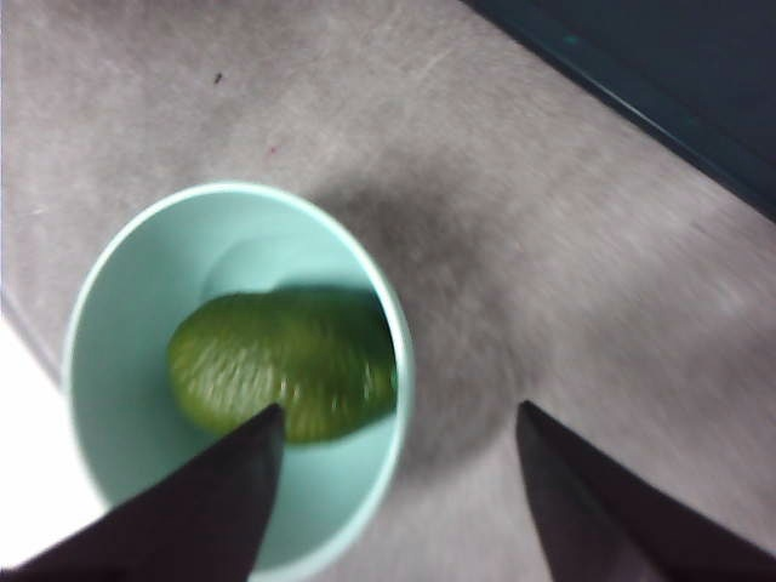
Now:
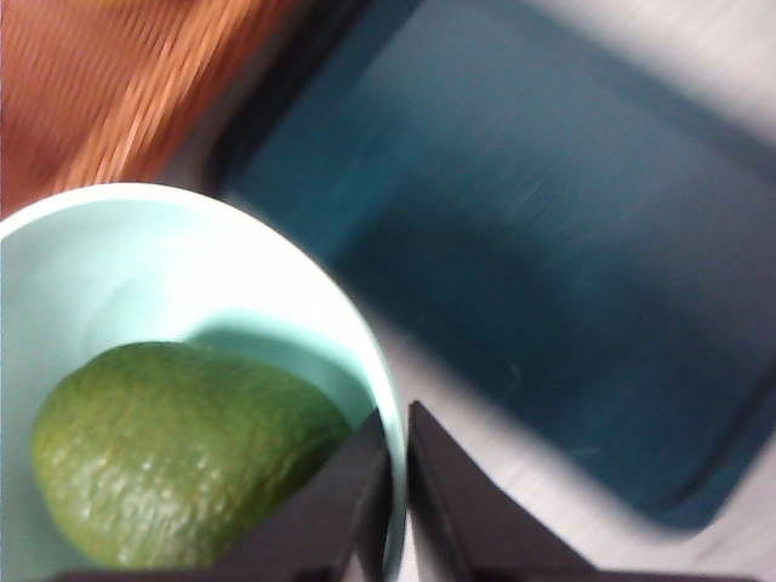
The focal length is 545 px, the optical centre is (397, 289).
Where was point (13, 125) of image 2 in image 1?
out of view
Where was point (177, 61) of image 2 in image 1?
out of view
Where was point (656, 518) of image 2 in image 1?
out of view
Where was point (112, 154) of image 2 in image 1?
out of view
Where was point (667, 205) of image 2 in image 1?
out of view
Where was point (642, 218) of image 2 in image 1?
out of view
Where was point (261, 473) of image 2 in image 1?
moved
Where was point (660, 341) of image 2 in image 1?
out of view
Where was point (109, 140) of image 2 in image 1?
out of view
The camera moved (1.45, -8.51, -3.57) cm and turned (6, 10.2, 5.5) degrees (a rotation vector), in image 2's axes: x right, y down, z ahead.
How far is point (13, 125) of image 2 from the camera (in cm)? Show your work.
In image 1: out of view, so can't triangulate
Depth by eye ≈ 27.2 cm
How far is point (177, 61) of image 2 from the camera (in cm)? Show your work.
In image 1: out of view, so can't triangulate
Depth by eye ≈ 20.1 cm
